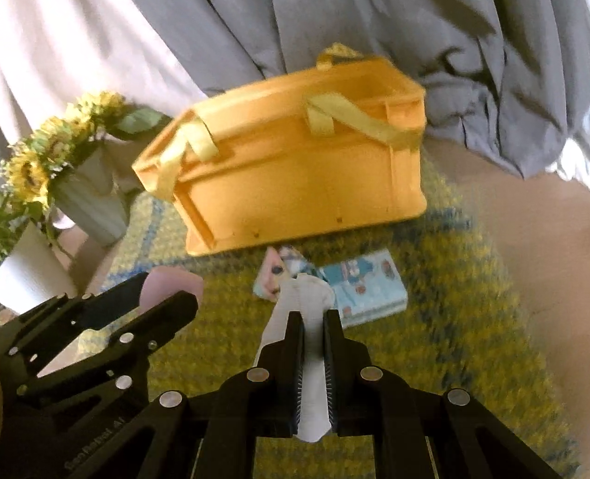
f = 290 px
> Check whether the spot at (232, 406) lies at a greater depth than the yellow-blue rug seen at (446, 317). (Y/N)
N
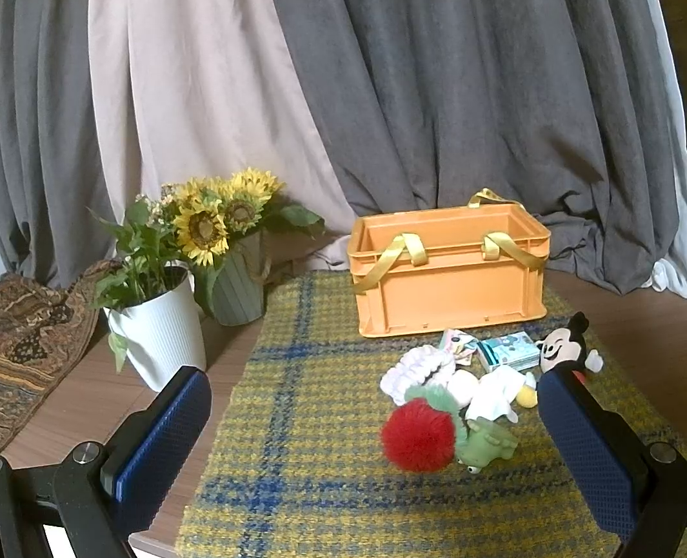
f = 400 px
> Check whether the white scrunchie seen at (418, 369) lies at a greater depth than the red pompom seen at (419, 435). (Y/N)
Y
